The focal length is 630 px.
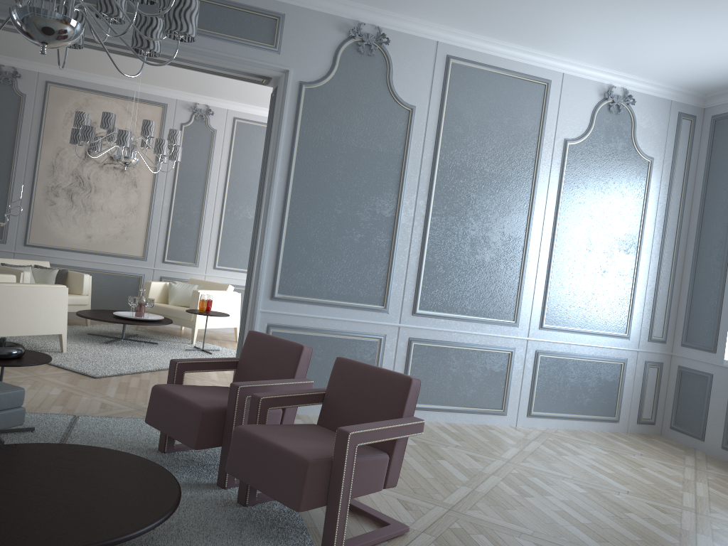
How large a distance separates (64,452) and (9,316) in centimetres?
288

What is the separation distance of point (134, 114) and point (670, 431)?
249 inches

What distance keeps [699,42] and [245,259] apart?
17.4 feet

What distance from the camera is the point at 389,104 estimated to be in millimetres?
4309

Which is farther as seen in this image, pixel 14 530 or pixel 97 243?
pixel 97 243

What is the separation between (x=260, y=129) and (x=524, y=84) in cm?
392

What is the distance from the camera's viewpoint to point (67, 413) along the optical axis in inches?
140

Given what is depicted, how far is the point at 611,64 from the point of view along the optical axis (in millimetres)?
4621

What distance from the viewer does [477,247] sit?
4.55 meters

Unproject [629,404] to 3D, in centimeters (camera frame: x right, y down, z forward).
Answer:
(210, 113, 499)

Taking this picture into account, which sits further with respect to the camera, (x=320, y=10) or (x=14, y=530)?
(x=320, y=10)

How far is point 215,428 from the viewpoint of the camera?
2.73 metres

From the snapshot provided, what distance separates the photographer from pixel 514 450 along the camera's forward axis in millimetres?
4031

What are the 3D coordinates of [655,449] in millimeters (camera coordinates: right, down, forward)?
(2108, 1359, 4563)

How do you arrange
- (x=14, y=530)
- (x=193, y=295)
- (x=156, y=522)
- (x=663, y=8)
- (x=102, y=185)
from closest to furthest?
(x=14, y=530), (x=156, y=522), (x=663, y=8), (x=193, y=295), (x=102, y=185)

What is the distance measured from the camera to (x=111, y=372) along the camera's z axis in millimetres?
4654

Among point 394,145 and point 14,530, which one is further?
point 394,145

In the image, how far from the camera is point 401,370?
14.5ft

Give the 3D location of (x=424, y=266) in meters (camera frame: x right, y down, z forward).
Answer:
(0.43, 0.03, 4.44)

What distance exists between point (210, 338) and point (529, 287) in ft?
12.4

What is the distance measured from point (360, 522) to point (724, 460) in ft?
10.6

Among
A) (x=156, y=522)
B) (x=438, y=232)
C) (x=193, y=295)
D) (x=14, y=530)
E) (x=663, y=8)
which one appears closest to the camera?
(x=14, y=530)

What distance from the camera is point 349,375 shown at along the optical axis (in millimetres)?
2764
